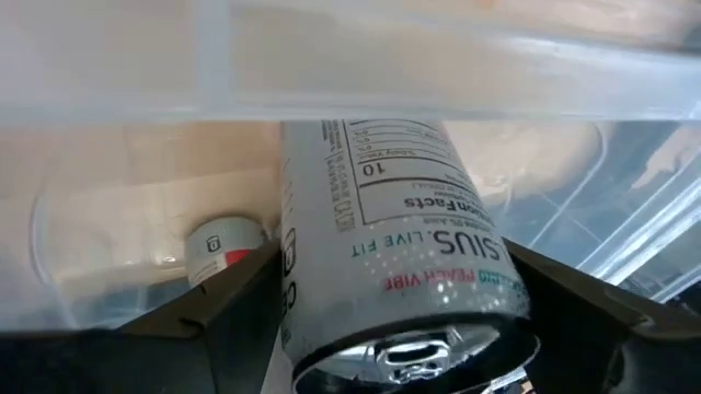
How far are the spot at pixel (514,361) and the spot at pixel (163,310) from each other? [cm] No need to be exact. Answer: ~7 centimeters
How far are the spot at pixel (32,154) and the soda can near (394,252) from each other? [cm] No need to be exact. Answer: ~17 centimeters
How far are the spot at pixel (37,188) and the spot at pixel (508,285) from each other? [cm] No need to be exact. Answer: ~20 centimeters
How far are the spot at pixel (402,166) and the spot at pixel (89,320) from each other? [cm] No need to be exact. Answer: ~26 centimeters
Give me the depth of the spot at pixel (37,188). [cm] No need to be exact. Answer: About 17 centimeters from the camera.
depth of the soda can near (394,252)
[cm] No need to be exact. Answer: The soda can near (394,252) sits about 7 centimeters away.
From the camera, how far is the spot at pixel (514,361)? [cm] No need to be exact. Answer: About 8 centimeters from the camera.
